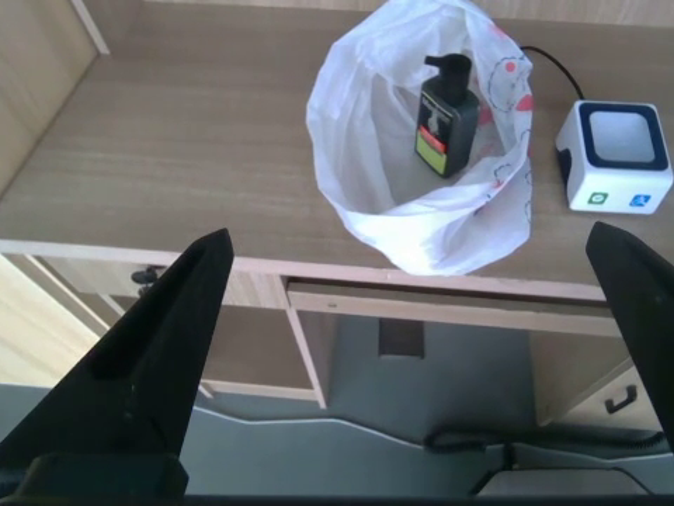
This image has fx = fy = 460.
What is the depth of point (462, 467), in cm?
98.5
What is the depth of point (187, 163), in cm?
51.8
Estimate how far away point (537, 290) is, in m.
0.453
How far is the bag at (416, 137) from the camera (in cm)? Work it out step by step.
Physical span ≈ 21.0 cm
Opposite edges: (312, 137), (528, 137)
Span in pixels = 528 − 312 = 216 px
Depth = focal length × physical span ÷ span in pixels = 460 × 21.0 ÷ 216 = 44.7 cm
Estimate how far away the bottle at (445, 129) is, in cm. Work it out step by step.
Physical span ≈ 12.5 cm
Opposite edges: (440, 175), (455, 54)
Span in pixels = √((455 − 440)² + (175 − 54)²) = 122 px
Depth = focal length × physical span ÷ span in pixels = 460 × 12.5 ÷ 122 = 47.1 cm
